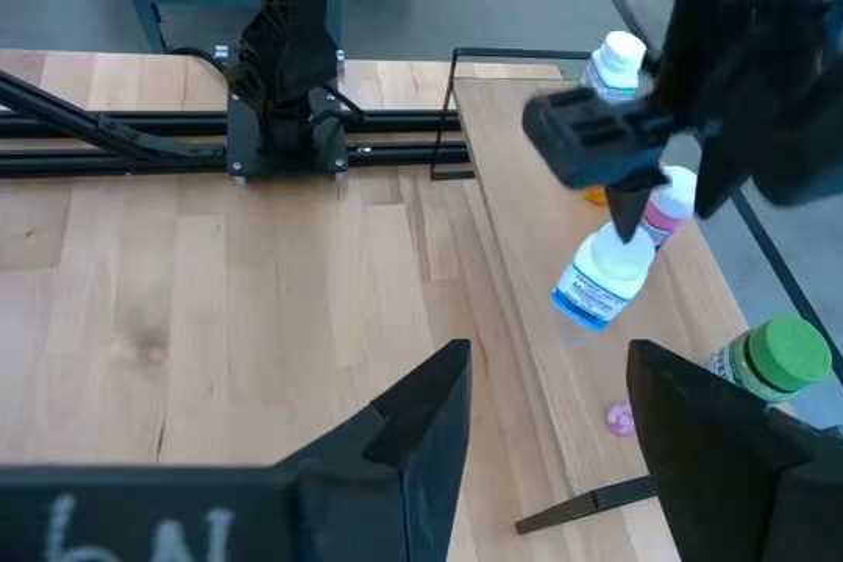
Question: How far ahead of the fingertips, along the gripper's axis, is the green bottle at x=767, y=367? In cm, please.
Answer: about 16.6 centimeters

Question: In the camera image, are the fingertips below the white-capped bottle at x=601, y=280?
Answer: yes

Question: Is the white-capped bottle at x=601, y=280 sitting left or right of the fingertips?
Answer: right

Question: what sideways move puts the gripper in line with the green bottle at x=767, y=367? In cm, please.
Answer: right by 15.0 centimeters

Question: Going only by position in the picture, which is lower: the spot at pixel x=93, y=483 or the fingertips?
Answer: the spot at pixel x=93, y=483

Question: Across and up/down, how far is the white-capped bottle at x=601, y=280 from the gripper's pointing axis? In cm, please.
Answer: right by 5.9 centimeters; down by 6.5 centimeters

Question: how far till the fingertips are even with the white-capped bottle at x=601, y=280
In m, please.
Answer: about 0.220 meters

